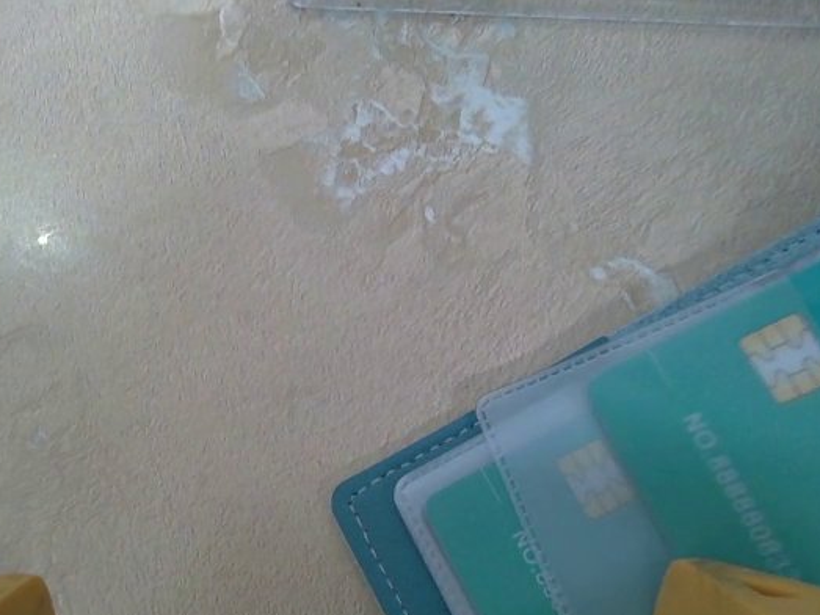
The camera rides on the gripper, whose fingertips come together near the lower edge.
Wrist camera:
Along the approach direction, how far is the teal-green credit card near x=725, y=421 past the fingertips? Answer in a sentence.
The remaining forward travel before the fingers are even with the teal-green credit card near x=725, y=421 is 12mm.

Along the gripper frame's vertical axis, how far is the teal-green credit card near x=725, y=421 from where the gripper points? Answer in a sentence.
For the arm to point straight at the teal-green credit card near x=725, y=421, its up/down shift in the tool frame is 24mm up.

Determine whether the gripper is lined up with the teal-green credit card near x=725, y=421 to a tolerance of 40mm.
No

